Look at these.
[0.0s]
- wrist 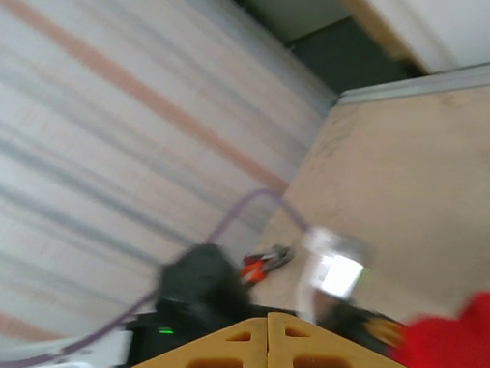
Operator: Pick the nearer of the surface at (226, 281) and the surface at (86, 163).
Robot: The surface at (226, 281).
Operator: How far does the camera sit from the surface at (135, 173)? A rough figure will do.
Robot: 32 inches.
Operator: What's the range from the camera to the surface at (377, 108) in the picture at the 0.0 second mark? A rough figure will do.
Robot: 30 inches.
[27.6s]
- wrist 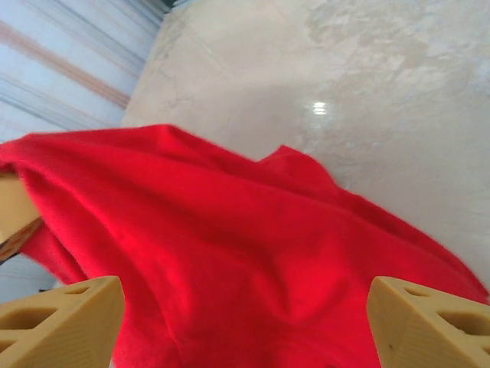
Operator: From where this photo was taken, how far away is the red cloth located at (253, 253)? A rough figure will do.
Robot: 7 inches.
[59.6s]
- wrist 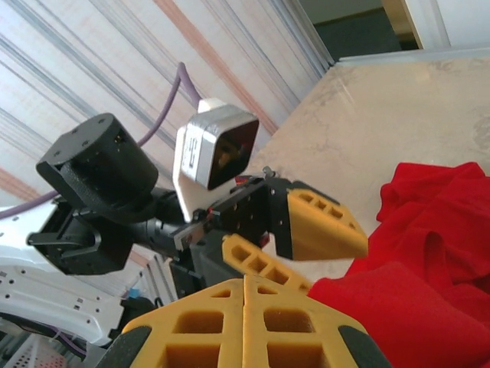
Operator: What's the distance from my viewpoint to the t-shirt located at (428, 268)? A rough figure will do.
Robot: 12 inches.
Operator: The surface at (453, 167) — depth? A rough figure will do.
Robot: 16 inches.
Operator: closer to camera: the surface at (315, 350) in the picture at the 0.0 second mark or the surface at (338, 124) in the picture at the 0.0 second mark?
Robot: The surface at (315, 350) in the picture at the 0.0 second mark.
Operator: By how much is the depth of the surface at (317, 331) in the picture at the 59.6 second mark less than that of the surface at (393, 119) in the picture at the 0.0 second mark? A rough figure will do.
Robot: 25 inches.
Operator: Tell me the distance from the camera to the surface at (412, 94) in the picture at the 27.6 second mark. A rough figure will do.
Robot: 11 inches.
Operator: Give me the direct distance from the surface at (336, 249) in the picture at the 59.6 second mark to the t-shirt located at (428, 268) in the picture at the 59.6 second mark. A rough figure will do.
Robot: 7 inches.
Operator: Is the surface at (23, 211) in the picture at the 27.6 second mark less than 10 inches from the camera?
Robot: Yep.
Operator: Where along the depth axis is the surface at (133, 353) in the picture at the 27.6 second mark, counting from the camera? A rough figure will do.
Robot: 7 inches.
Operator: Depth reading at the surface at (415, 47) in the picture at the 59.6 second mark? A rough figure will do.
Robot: 28 inches.
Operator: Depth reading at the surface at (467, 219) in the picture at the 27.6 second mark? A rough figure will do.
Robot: 9 inches.
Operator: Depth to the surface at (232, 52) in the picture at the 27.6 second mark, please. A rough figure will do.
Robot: 19 inches.
